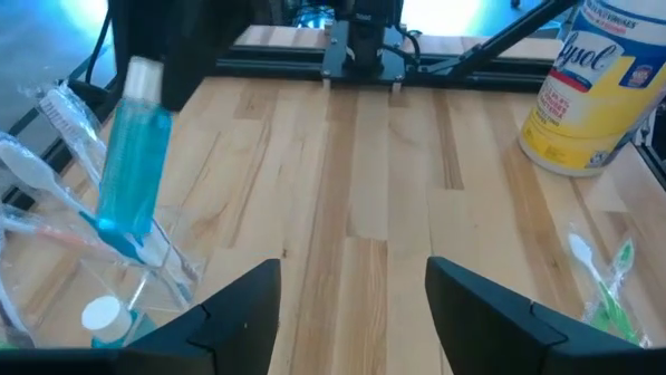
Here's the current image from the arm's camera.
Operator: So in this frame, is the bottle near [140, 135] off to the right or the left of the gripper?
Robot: left
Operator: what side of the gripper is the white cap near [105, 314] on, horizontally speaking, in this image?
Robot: left
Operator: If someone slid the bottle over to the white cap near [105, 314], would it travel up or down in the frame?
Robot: down
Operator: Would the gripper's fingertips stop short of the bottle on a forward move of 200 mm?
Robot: no
